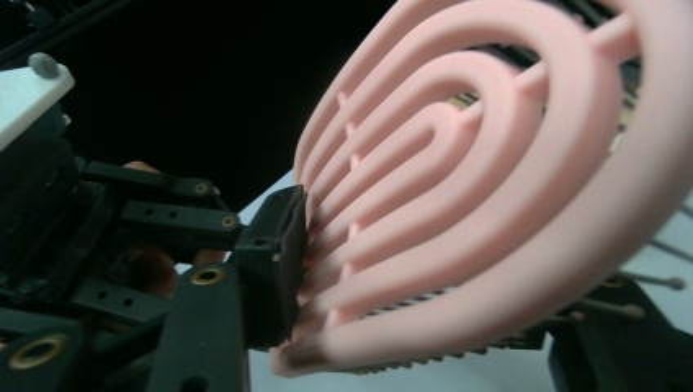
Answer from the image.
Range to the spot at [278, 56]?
115.0cm
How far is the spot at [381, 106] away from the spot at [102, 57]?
105.0cm
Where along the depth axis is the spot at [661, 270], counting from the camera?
23.1cm
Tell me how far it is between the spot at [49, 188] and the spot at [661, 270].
33.8cm
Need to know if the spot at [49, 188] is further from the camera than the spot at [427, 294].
Yes
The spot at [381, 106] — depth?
8.7cm
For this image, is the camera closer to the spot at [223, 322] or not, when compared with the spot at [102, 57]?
Yes
